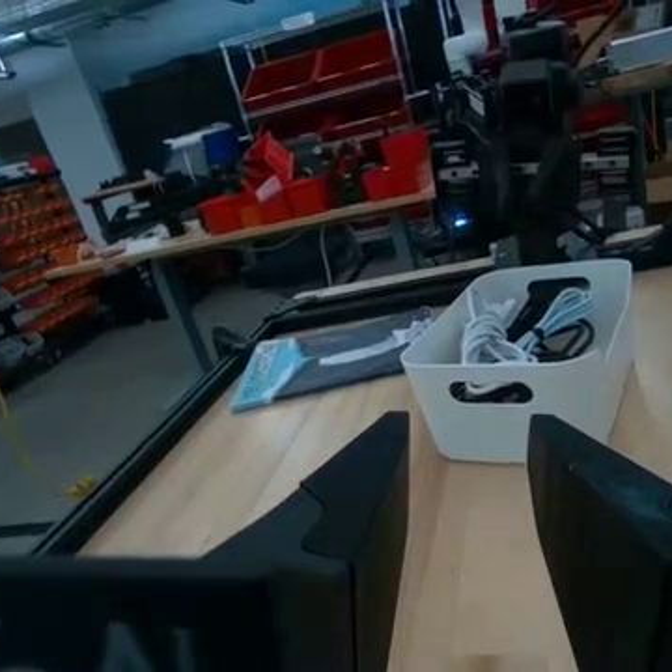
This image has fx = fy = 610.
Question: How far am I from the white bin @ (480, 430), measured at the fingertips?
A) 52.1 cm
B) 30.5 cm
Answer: B) 30.5 cm

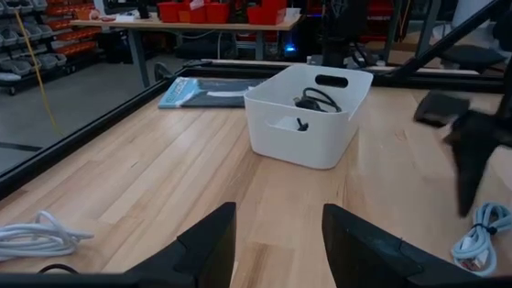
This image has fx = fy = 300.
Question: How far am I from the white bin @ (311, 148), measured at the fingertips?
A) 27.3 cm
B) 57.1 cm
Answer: A) 27.3 cm

